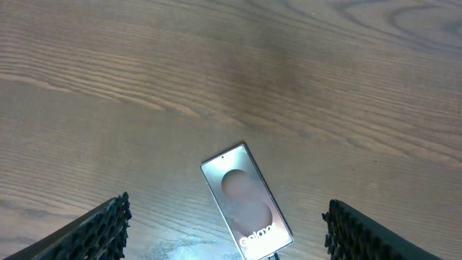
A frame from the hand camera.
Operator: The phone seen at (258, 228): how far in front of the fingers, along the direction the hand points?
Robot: 17.9 centimeters
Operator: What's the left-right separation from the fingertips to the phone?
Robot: 3.9 centimeters right
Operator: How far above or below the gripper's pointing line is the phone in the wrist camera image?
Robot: 21.4 centimeters down
